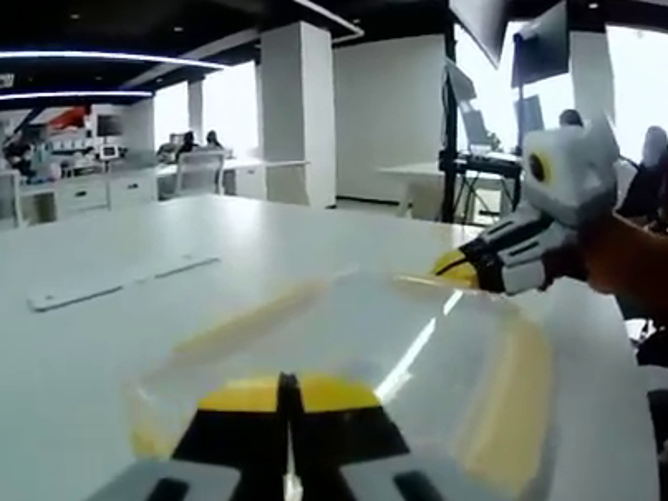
I want to know how far the spot at (x=503, y=5) is from the camera. Measure in meters. No need to be exact. Number only. 0.9
I want to know how far the spot at (x=431, y=130) is from the camera. Measure in meters. No need to be exact. Number only. 5.3
I want to know how far the spot at (x=211, y=110) is from the camera. Measure in meters. No need to be exact. Number only. 6.5
I want to know how far the spot at (x=532, y=116) is from the camera. Measure in meters. No need to be exact. Number only. 1.4
I want to know how far the spot at (x=257, y=252) is from the camera. Measure in meters. No need to be exact. Number only. 0.6
I want to know how far the spot at (x=471, y=360) is from the camera. Measure in meters. No need to be exact. Number only. 0.3
How far away does the spot at (x=302, y=25) sit from the point where this was shot? Measure in meters. No need to be exact. Number only. 4.2
